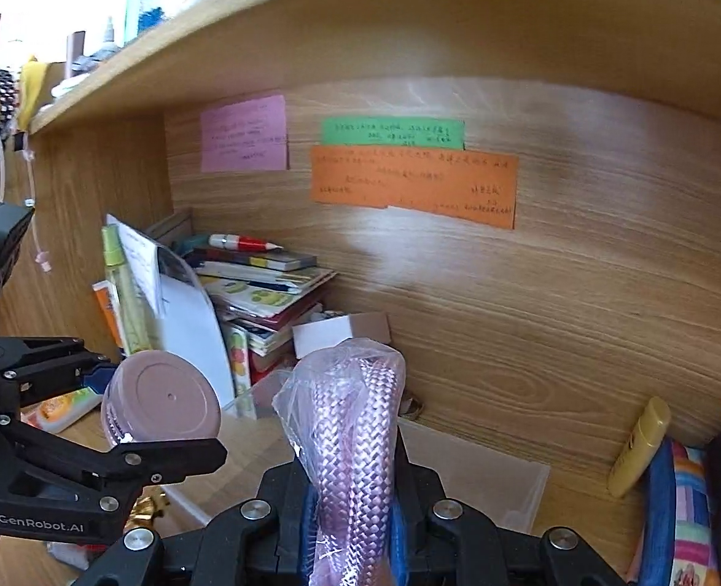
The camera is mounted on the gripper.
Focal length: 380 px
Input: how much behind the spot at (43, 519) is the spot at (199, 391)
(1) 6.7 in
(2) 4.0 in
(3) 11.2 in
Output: 2
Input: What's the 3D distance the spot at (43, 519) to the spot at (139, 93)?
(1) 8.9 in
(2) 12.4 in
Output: 2
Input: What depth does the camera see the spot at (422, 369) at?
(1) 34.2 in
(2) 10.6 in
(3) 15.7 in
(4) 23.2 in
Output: 3
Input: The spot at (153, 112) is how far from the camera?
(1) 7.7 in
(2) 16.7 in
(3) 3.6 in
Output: 2
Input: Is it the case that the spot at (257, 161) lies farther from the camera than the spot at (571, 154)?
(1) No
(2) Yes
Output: 2
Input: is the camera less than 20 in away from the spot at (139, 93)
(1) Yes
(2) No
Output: 1
